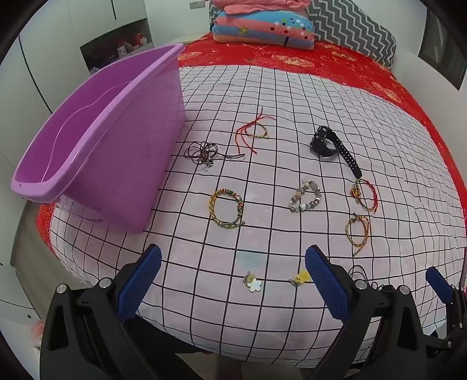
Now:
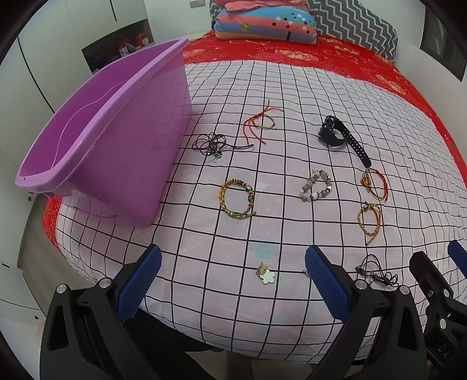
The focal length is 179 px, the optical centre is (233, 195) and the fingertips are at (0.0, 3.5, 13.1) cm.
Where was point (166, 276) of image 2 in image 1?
[157, 281]
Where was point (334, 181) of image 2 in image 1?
[324, 192]
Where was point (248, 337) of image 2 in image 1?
[235, 341]
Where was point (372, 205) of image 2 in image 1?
[361, 217]
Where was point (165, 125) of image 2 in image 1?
[159, 131]
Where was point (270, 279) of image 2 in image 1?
[257, 287]
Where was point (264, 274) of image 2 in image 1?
[251, 282]
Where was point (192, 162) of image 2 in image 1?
[184, 170]
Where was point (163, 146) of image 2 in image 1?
[156, 153]
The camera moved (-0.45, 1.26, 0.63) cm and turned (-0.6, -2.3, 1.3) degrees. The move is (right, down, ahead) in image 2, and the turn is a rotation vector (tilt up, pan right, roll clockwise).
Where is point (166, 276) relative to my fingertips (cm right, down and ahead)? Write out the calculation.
Same point in image 1: (157, 281)
Lens distortion: too large to triangulate
Depth ~ 22.5 cm
Right of the camera ~ -9.7 cm
Down from the camera ~ 11.5 cm
From the fingertips = (right, down, depth) - fingertips = (-9.7, 11.5, 22.5) - (0.0, 3.5, 13.1) = (-9.7, 8.0, 9.4) cm
If I closed now, would that point be between the fingertips? no
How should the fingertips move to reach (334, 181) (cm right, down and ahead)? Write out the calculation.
Same point in image 1: (324, 192)
Lens distortion: too large to triangulate
Depth ~ 28.0 cm
Right of the camera ~ 17.9 cm
Down from the camera ~ -2.6 cm
From the fingertips = (right, down, depth) - fingertips = (17.9, -2.6, 28.0) - (0.0, 3.5, 13.1) = (17.9, -6.1, 14.9) cm
If I closed now, would that point be between the fingertips? no
